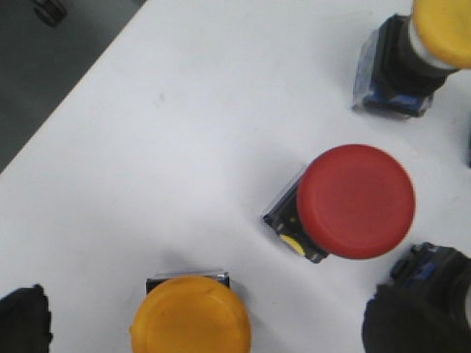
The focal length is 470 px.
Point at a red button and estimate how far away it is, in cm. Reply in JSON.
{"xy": [356, 195], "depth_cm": 15.3}
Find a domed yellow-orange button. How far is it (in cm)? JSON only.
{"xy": [191, 331], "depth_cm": 15.0}
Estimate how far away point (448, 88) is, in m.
0.236
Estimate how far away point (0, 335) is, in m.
0.084
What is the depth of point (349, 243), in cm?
15.2
